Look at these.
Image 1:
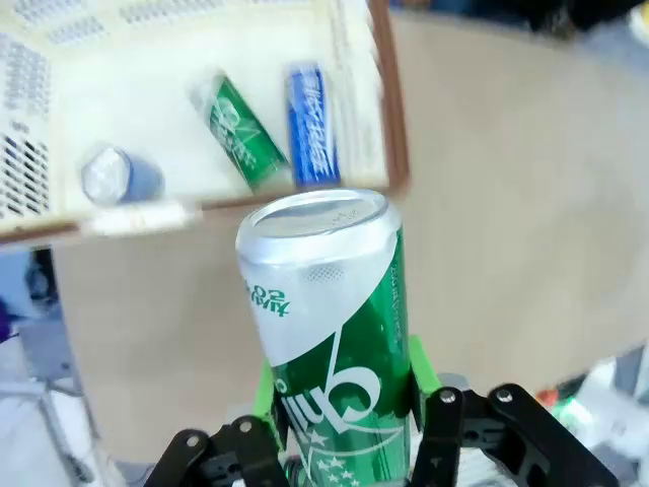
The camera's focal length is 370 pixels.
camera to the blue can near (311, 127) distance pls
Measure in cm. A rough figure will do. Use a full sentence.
Measured from the camera, the blue can near (311, 127) is 38 centimetres away.

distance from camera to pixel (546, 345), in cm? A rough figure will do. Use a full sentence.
Pixel (546, 345) is at a depth of 58 centimetres.

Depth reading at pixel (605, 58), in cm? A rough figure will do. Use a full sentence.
Relative to the camera, pixel (605, 58) sits at a depth of 53 centimetres.

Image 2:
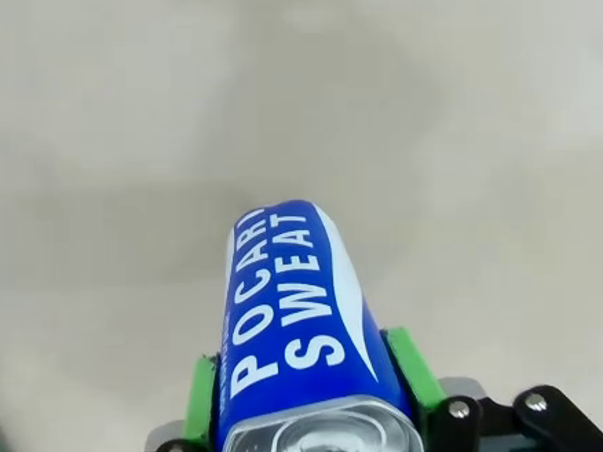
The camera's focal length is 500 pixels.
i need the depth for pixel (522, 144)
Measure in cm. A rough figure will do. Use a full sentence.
The camera depth at pixel (522, 144) is 27 centimetres.

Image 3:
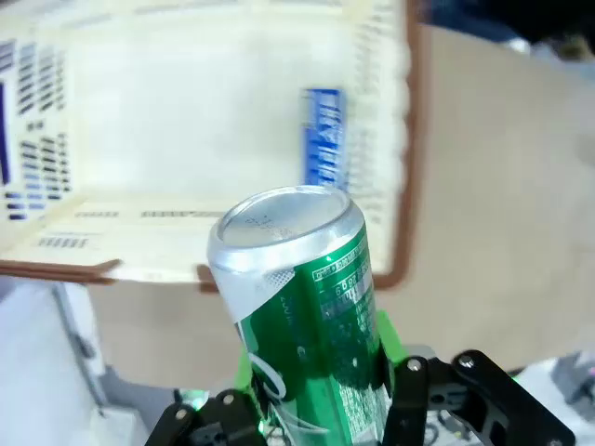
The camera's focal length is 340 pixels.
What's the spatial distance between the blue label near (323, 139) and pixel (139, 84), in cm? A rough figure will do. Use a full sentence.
A string stretched from the blue label near (323, 139) to pixel (139, 84) would measure 23 centimetres.

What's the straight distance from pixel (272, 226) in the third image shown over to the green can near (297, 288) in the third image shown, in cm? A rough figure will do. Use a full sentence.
From pixel (272, 226) in the third image shown to the green can near (297, 288) in the third image shown it is 2 centimetres.

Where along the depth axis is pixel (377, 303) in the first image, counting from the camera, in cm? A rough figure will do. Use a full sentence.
In camera coordinates, pixel (377, 303) in the first image has a depth of 11 centimetres.

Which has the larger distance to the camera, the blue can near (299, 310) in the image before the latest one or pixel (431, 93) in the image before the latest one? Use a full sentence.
Of the blue can near (299, 310) in the image before the latest one and pixel (431, 93) in the image before the latest one, the one with the larger depth is pixel (431, 93) in the image before the latest one.

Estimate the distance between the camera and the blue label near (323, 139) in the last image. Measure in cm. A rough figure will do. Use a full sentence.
Seen from the camera, the blue label near (323, 139) in the last image lies at a depth of 35 centimetres.

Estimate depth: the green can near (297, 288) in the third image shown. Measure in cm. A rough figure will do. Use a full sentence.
The z-distance from the camera to the green can near (297, 288) in the third image shown is 9 centimetres.

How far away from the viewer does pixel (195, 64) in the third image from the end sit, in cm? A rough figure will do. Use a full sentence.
Pixel (195, 64) in the third image from the end appears at a camera distance of 38 centimetres.

